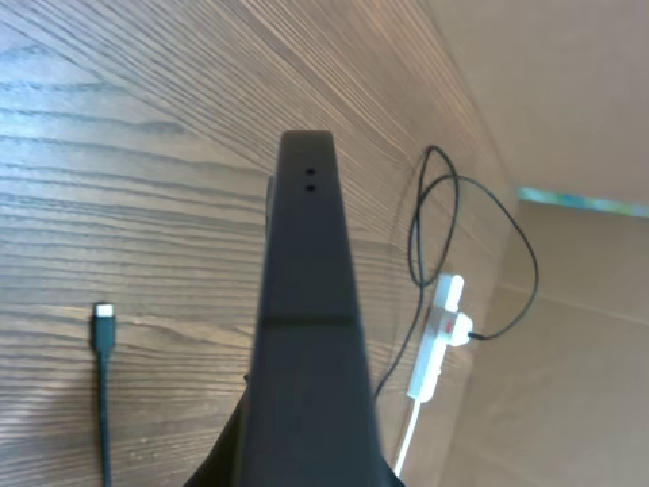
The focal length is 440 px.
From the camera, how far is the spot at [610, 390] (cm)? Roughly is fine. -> About 91 cm from the camera.
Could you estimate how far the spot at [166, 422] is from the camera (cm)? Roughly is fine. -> About 9 cm.
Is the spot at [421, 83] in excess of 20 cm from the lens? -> Yes.
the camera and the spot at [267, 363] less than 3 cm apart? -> No.
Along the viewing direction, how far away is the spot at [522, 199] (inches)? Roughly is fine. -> I'd estimate 42 in.
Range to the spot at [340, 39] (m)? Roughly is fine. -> The camera is 0.38 m from the spot at [340, 39].
